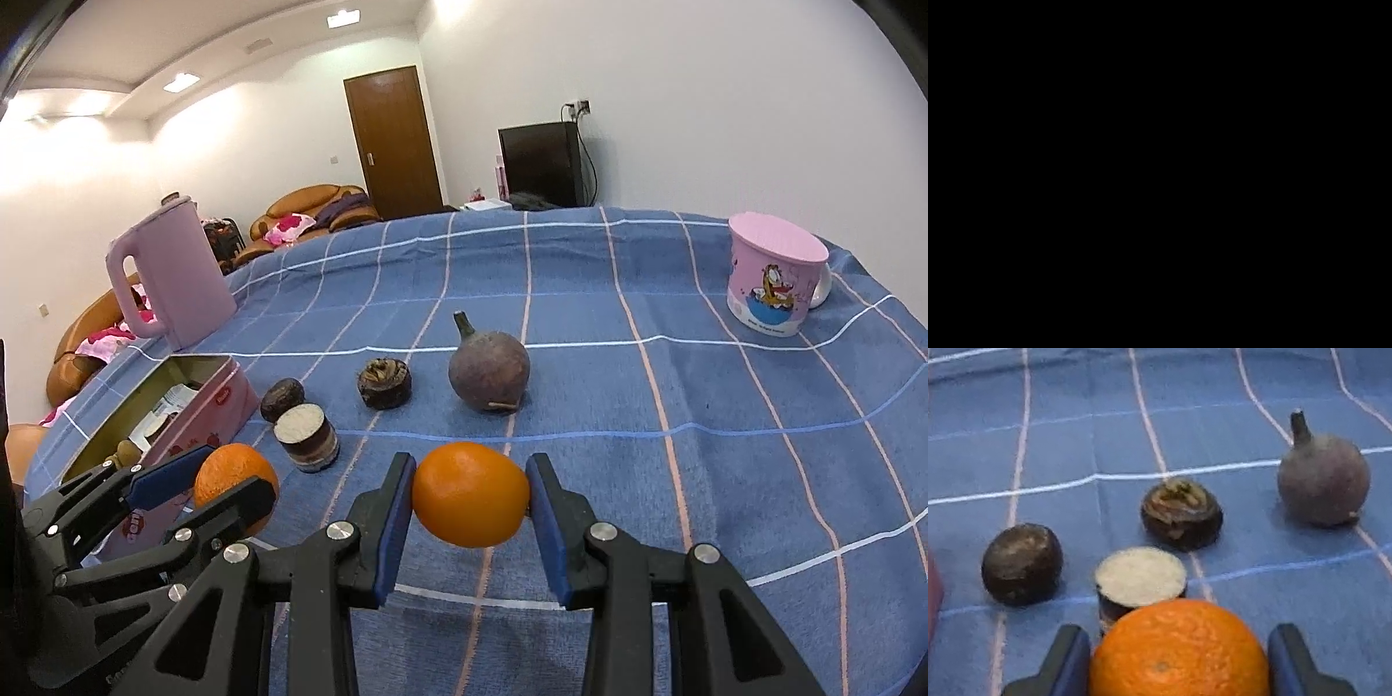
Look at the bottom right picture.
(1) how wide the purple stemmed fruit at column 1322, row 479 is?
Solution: Approximately 4.7cm
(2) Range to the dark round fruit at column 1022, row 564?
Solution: Approximately 19.5cm
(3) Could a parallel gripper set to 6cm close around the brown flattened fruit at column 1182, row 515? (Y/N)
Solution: Y
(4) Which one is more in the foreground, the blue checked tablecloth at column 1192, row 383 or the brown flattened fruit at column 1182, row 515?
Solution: The brown flattened fruit
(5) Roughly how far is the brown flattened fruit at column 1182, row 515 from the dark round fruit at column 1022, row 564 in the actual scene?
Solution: Approximately 7.7cm
